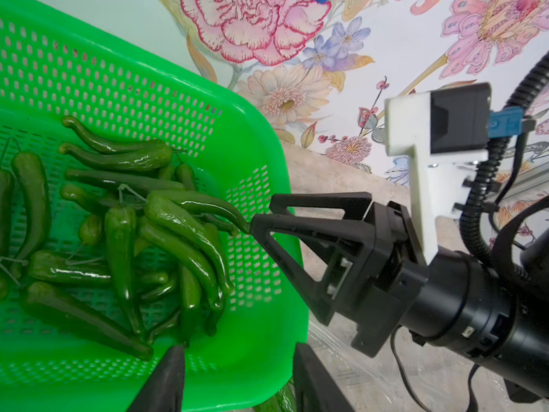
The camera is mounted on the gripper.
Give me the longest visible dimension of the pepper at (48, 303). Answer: 3.8 in
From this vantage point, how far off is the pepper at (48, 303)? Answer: 7.5 in
